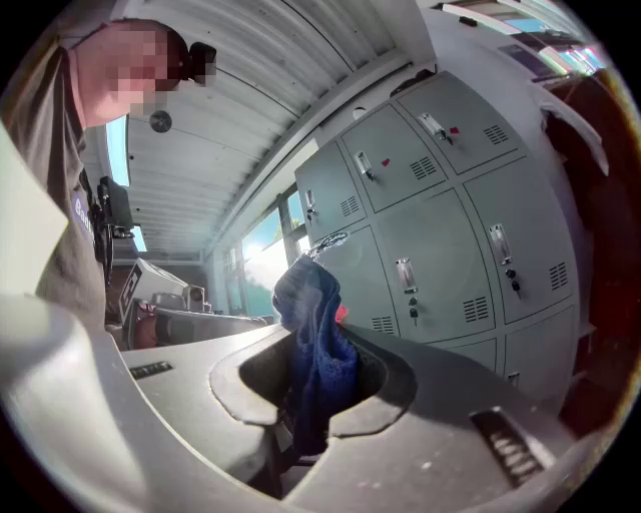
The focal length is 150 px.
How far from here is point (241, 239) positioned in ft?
10.55

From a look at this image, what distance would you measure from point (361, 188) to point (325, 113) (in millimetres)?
1241

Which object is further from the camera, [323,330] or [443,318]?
[443,318]

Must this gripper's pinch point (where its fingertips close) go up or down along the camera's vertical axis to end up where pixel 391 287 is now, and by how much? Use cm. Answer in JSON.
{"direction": "down", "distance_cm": 5.7}

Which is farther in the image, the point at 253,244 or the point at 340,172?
the point at 253,244

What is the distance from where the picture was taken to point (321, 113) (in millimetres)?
1132

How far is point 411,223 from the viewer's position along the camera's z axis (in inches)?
16.57

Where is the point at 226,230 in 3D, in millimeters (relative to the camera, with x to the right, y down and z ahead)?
(-1953, -466, 2909)

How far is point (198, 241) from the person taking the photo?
11.091 ft

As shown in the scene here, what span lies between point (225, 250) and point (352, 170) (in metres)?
4.16

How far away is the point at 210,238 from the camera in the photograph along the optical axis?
3465 millimetres

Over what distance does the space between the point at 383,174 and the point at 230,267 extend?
3.99 metres

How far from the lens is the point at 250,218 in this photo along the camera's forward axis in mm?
2608

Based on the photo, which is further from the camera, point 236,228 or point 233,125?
point 236,228

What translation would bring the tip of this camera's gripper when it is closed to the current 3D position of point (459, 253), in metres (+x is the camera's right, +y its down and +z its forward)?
(0.392, -0.050, 0.223)

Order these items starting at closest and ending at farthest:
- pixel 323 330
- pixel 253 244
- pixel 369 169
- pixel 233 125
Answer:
pixel 323 330 < pixel 369 169 < pixel 233 125 < pixel 253 244

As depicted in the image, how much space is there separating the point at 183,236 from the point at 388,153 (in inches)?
168.24

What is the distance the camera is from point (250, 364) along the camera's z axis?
60 mm

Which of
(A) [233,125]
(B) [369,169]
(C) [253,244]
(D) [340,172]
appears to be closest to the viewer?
(B) [369,169]

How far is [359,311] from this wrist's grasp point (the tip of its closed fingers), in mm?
474

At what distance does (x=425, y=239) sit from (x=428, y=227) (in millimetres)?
37

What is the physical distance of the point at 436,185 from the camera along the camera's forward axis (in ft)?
1.21

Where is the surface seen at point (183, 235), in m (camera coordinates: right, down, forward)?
(-3.206, -0.403, 2.881)

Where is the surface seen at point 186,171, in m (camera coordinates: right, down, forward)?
(-1.757, -1.079, 1.486)

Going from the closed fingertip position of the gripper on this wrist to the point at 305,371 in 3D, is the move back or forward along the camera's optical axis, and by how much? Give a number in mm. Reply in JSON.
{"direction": "back", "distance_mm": 23}

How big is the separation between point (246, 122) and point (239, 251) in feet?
8.54

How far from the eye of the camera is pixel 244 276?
3046 millimetres
